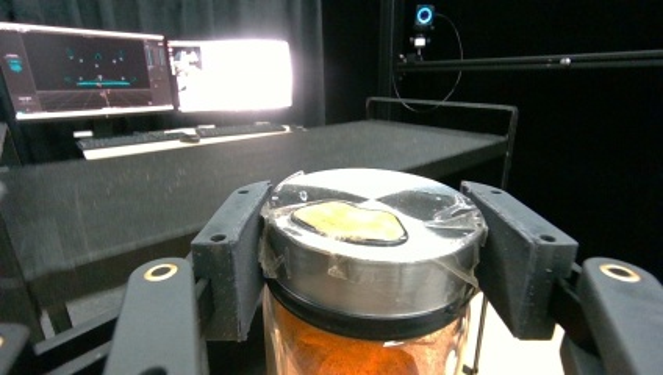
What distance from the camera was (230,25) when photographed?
182.9 centimetres

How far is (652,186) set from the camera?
881 mm

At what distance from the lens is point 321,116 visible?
7.401 feet

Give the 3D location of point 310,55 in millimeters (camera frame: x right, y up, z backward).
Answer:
(-132, 829, -2117)

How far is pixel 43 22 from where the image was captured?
1437 millimetres

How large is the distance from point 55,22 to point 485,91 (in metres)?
1.795

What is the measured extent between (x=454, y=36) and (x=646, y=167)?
751 mm

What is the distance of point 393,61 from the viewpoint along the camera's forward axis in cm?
140.3

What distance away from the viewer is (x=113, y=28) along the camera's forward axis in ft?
5.088

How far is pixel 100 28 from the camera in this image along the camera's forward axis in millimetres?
1544

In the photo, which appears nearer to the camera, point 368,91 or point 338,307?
point 338,307

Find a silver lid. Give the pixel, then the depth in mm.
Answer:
[372,235], 79 mm

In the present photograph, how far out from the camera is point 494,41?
46.03 inches

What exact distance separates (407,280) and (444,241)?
15 millimetres

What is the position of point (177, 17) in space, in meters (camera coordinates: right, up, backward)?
(-0.768, 0.850, -1.681)

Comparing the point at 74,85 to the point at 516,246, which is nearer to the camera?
the point at 516,246

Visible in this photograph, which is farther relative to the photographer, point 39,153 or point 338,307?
point 39,153

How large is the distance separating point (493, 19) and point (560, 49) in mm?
256
